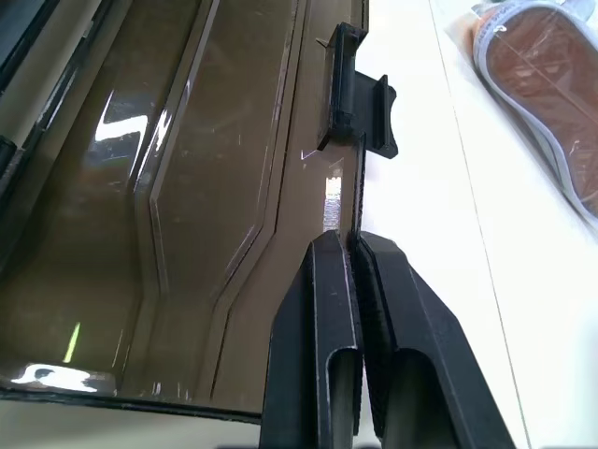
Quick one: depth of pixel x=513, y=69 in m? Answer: Somewhere near 0.333 meters.
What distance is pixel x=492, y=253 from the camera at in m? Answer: I'd say 0.268 meters.
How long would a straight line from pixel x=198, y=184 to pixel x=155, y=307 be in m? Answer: Roughly 0.042 meters.
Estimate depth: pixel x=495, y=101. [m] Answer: Approximately 0.370 meters.
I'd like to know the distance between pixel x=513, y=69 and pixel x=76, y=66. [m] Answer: ~0.355 meters
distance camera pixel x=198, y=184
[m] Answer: Depth: 0.123 meters.
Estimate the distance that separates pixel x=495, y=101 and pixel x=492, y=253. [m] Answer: I get 0.187 meters.
